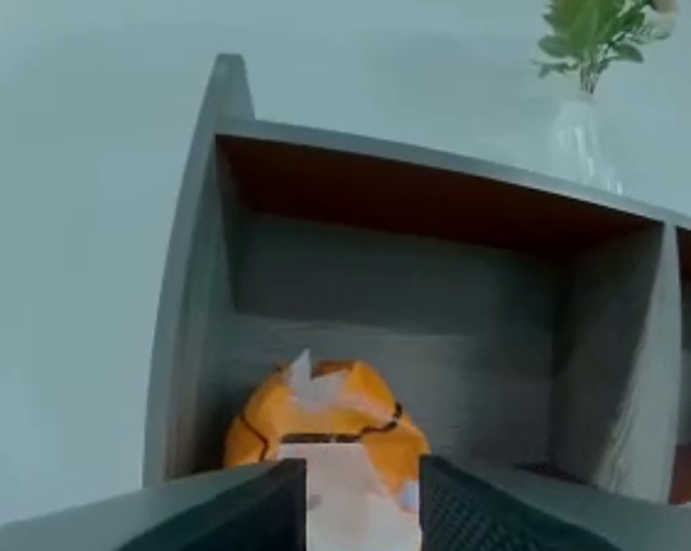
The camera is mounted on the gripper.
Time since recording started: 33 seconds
1. hey which is further back, point (x=37, y=138) or point (x=540, y=206)
point (x=37, y=138)
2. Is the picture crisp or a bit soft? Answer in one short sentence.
The picture is a bit soft and lacks fine detail.
3. Does point (x=608, y=385) appear closer to the camera than point (x=55, y=290) in this picture?
yes
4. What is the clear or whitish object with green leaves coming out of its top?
A vase
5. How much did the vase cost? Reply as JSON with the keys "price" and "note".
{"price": null, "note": "The photo can't show what the vase cost."}
6. Between point (x=520, y=412) and the spot near (x=322, y=407), which is further from where the shot was taken?
point (x=520, y=412)
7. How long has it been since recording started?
33 seconds
